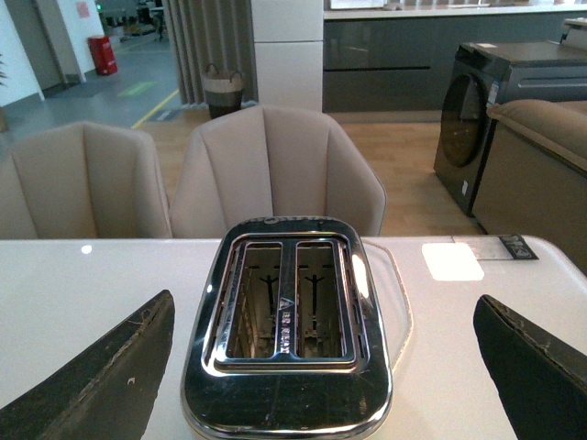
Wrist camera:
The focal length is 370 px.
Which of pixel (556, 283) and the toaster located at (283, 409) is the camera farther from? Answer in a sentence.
Pixel (556, 283) is more distant.
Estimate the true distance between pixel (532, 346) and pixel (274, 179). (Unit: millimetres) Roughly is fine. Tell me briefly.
Around 848 mm, point to point.
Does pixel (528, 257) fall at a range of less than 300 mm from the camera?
no
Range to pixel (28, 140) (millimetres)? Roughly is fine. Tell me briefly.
Estimated at 817 mm.
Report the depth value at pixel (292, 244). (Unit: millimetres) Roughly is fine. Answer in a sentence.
It's roughly 381 mm from the lens.
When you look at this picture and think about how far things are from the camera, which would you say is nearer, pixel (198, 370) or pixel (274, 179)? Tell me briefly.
Pixel (198, 370), it seems.
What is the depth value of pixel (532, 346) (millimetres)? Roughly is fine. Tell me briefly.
Maybe 78 mm.
